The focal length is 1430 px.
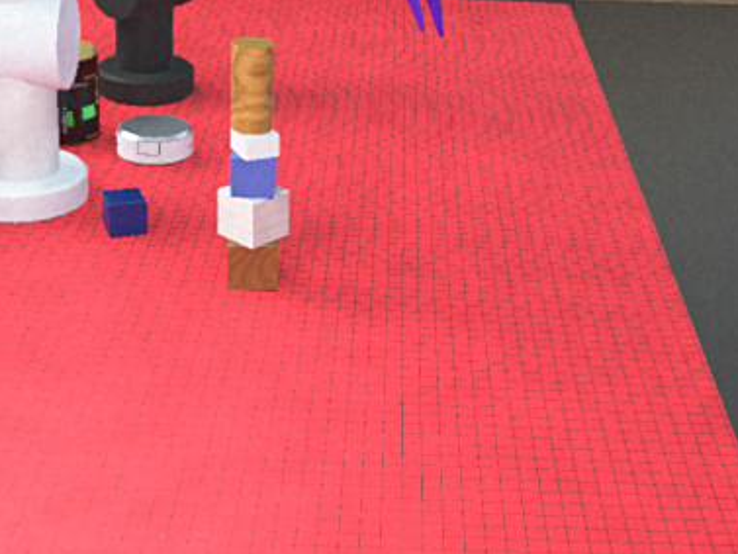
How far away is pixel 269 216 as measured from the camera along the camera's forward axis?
1.34 meters

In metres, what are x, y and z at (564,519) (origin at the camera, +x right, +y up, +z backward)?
(0.144, -0.179, -1.058)

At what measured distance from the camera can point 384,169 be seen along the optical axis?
5.453 ft

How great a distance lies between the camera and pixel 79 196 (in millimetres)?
1519

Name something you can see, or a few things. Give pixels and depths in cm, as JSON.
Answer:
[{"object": "can", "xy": [155, 139], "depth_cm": 162.5}, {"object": "cube", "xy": [251, 267], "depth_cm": 136.1}, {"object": "block", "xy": [124, 212], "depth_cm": 145.6}]

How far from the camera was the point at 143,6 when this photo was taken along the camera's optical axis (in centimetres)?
176.8

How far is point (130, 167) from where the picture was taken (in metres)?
1.64

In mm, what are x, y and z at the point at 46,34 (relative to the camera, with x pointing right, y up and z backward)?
(-314, 237, -1414)

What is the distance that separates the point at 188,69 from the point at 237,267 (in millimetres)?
562

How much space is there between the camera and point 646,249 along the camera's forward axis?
1490mm

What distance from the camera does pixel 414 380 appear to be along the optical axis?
1232 mm

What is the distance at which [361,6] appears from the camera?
2.28 metres
